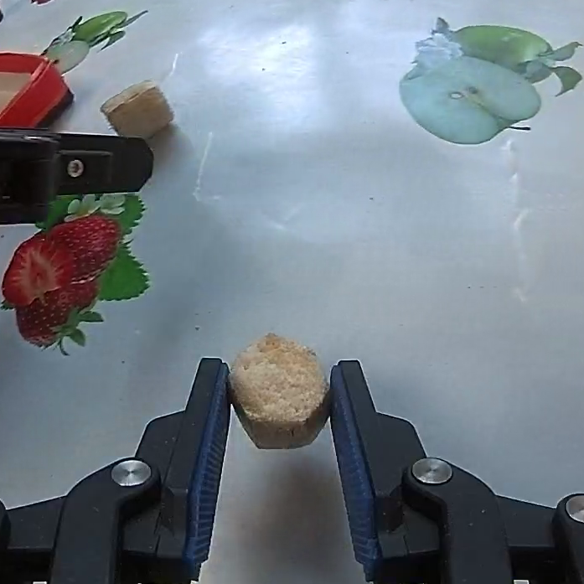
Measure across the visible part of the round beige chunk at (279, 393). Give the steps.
Actual size ~ 2.7 cm
Endpoints: (258, 340), (301, 446)
Size in the image = sqrt((301 - 258)**2 + (446 - 340)**2) = 114 px
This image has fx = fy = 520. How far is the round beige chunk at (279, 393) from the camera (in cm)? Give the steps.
Distance from the camera = focal length * actual size / size in the image = 520 * 2.7 / 114 = 12.3 cm
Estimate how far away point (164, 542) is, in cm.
6.6
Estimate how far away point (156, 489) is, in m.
0.074
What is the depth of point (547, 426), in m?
0.119
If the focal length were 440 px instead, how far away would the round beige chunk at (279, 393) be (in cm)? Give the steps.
Distance from the camera = focal length * actual size / size in the image = 440 * 2.7 / 114 = 10.4 cm
